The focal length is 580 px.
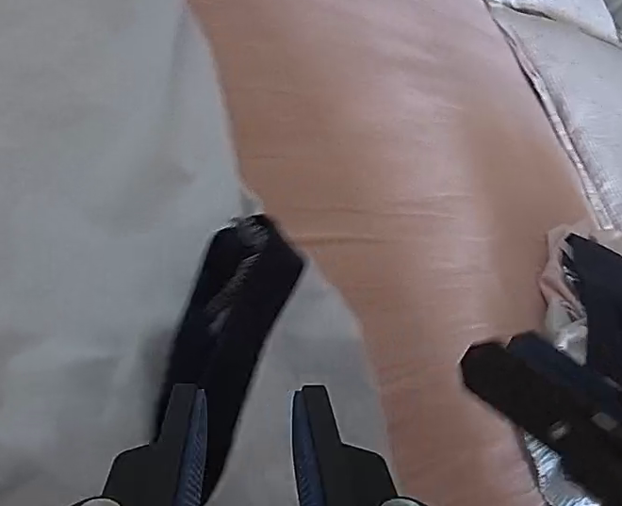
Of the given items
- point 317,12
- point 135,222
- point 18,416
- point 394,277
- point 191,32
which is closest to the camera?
point 18,416

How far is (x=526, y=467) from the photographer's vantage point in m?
0.338

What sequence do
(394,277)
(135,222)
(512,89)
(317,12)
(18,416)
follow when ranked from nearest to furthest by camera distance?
(18,416), (135,222), (394,277), (317,12), (512,89)

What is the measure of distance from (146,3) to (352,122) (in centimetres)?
16.0

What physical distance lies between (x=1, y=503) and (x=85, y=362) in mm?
53

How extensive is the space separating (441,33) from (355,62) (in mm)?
185

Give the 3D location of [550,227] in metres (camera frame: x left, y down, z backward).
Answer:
(-0.221, -0.023, -0.503)

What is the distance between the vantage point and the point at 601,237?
0.514 meters

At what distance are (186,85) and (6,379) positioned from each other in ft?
0.501

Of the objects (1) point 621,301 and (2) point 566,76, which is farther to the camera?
(2) point 566,76

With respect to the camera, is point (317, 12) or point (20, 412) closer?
point (20, 412)

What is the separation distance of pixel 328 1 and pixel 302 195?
0.204 meters

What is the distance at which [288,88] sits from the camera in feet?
1.131

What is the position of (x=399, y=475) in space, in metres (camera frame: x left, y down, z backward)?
(-0.045, 0.109, -0.272)

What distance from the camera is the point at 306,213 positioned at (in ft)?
1.010

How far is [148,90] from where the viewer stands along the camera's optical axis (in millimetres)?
234

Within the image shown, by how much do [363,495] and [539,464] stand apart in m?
0.291

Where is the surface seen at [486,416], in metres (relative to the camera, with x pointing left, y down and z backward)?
(-0.108, 0.097, -0.332)

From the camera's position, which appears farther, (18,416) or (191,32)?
(191,32)

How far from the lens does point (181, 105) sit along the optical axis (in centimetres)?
24.3

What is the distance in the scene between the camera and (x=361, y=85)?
397mm

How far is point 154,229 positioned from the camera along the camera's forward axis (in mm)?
207

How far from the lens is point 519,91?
2.019ft
